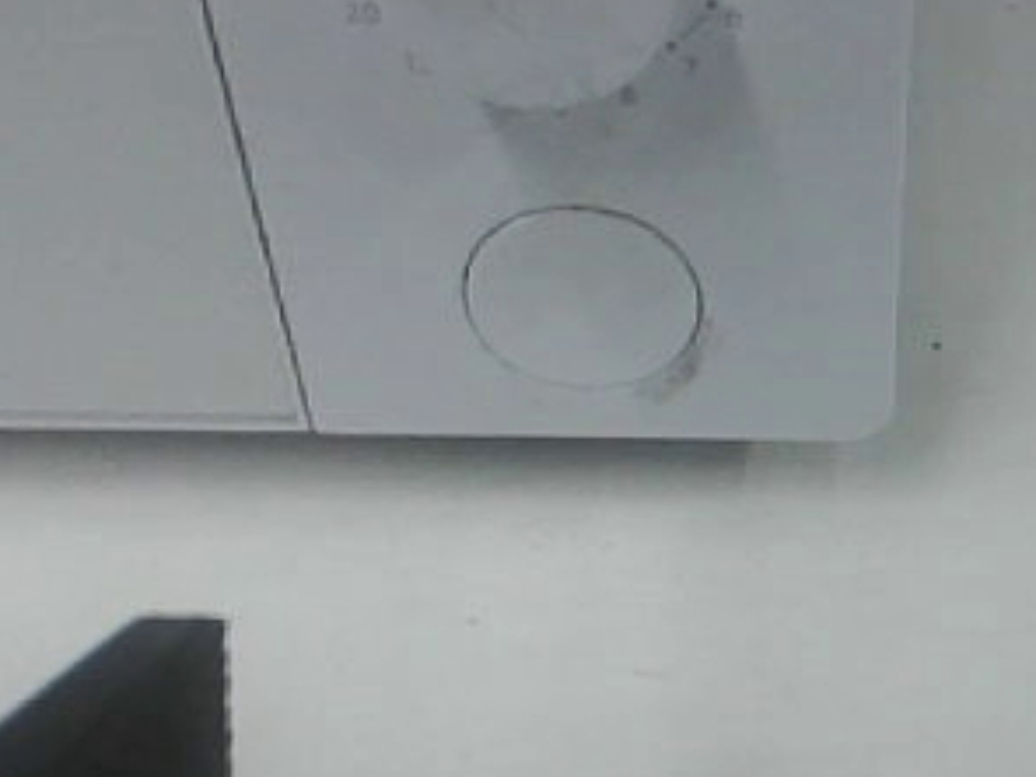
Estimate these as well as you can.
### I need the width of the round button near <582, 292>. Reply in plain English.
My estimate is 35 mm.

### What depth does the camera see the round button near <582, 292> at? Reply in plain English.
256 mm from the camera.

